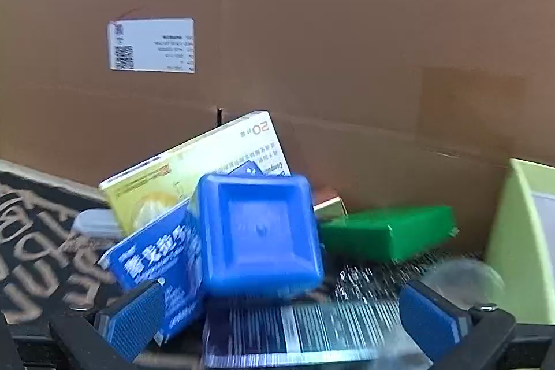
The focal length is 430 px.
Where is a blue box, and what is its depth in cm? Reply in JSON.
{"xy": [159, 263], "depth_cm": 21.9}
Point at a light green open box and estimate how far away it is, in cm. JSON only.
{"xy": [523, 228], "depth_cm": 18.2}
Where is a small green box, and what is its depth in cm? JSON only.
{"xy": [387, 232], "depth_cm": 22.4}
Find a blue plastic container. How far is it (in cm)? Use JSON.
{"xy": [257, 235], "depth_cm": 18.6}
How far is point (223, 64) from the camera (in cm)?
29.5
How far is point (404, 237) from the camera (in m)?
0.23
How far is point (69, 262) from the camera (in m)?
0.27
